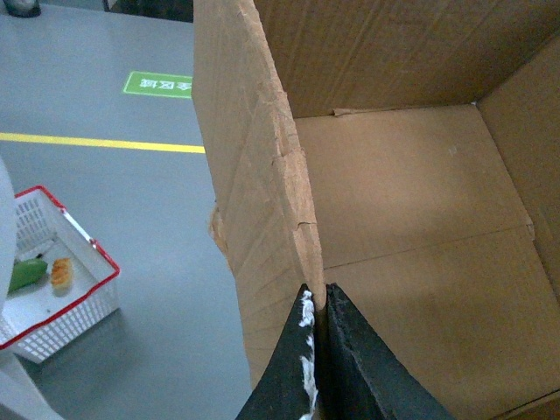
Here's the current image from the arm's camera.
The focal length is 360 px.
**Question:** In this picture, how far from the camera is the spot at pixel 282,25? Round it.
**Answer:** It's about 0.23 m away.

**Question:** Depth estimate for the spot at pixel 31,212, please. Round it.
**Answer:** I'd say 1.06 m.

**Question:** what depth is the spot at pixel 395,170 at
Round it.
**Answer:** 0.34 m.

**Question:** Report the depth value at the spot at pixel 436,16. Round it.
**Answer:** About 0.26 m from the camera.

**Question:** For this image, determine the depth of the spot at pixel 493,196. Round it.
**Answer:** It's about 0.35 m away.

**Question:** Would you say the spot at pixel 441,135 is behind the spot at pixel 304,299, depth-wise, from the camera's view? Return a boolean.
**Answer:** true

